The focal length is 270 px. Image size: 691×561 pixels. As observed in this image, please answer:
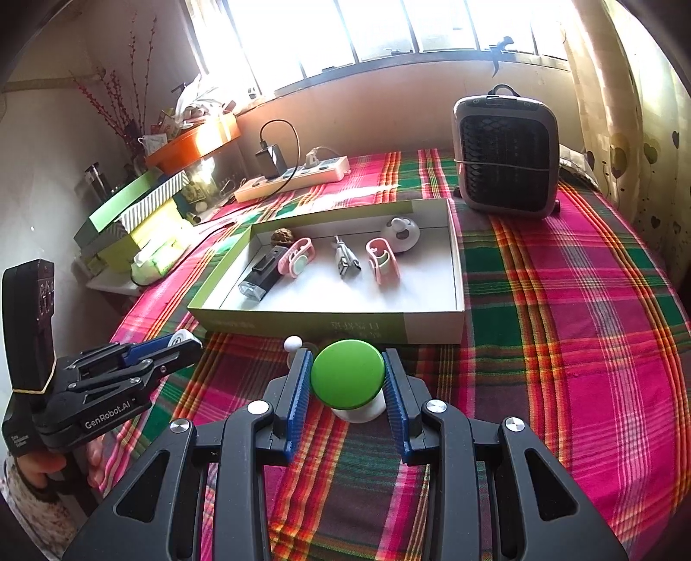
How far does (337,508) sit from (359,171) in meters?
0.492

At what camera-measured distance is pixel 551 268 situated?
185 millimetres

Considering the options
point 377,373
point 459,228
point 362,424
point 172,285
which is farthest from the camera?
point 172,285

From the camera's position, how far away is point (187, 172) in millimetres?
534

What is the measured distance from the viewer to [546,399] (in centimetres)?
11.8

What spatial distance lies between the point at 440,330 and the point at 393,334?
32mm

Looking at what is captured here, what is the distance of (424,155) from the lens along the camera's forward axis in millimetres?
456

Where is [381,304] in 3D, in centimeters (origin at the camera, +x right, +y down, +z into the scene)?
(3.1, 1.2, 21.3)

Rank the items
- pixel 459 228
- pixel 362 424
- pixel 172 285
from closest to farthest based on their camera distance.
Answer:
pixel 362 424, pixel 459 228, pixel 172 285

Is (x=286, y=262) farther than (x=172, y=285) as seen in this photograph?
No

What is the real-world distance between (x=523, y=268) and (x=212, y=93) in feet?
2.396

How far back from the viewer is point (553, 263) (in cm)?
18.7

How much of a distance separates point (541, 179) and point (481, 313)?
0.512 feet

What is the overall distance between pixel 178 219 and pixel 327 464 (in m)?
0.608

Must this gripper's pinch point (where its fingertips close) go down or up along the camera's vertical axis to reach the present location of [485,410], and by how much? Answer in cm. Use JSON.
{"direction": "down", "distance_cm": 3.5}

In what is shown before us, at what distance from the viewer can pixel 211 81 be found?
47.9 centimetres

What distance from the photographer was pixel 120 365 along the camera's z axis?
0.151m

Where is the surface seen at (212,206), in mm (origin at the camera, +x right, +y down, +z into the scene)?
(-341, -216, 607)

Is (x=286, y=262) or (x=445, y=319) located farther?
(x=286, y=262)

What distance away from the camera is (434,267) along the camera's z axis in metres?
0.225

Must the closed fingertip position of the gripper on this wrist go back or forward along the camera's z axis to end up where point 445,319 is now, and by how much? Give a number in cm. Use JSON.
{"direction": "forward", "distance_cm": 2.3}

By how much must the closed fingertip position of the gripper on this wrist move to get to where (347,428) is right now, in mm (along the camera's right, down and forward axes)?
(1, 49, 20)

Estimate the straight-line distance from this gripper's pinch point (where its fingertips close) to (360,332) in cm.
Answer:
5.4

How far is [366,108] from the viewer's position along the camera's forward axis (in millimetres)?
508

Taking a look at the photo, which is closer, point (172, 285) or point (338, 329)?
point (338, 329)

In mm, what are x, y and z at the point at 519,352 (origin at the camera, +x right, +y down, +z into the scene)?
(119, 42, 147)

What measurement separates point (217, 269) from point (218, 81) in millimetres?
609
